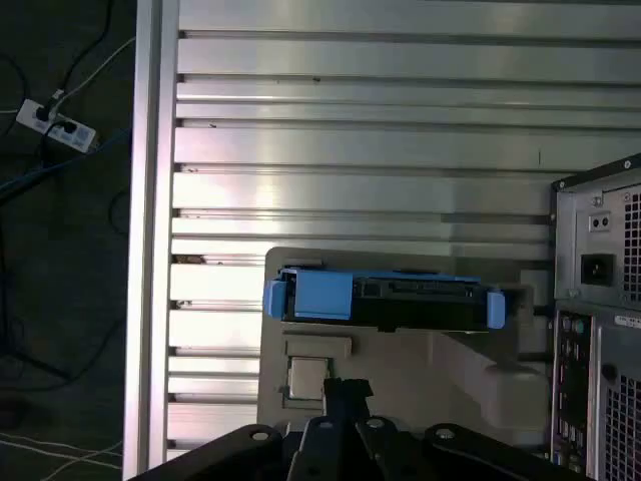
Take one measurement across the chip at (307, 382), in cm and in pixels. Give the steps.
Physical size ~ 3.2 cm
Edge pixels: (307, 399), (309, 357)
Size in the image = sqrt((309 - 307)**2 + (399 - 357)**2) = 42 px
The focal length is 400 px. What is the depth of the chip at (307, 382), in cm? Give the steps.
Depth = focal length * physical size / size in the image = 400 * 3.2 / 42 = 30.5 cm
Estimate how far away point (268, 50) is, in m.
0.35
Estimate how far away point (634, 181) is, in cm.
27.2
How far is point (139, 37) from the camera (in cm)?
34.8
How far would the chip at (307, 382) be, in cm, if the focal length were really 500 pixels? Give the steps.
Depth = focal length * physical size / size in the image = 500 * 3.2 / 42 = 38.1 cm
